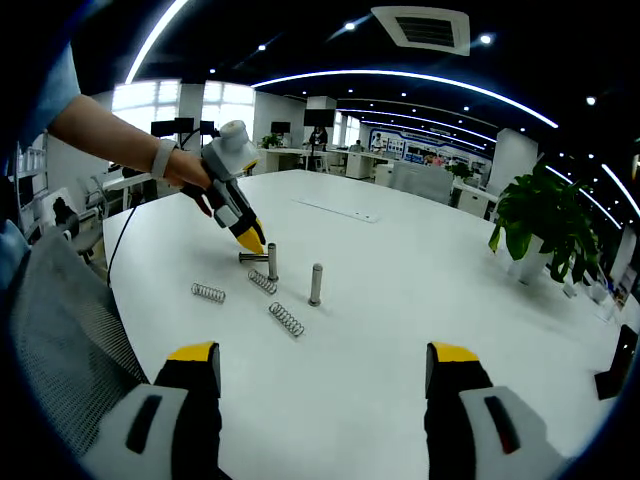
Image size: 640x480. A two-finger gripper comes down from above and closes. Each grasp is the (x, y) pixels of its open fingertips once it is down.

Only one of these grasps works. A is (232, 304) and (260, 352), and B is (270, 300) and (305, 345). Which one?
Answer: B

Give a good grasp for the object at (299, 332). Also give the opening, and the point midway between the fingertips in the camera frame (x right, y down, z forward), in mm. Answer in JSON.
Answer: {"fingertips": [[274, 327], [297, 315]], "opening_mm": 35, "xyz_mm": [-45, 89, 239]}

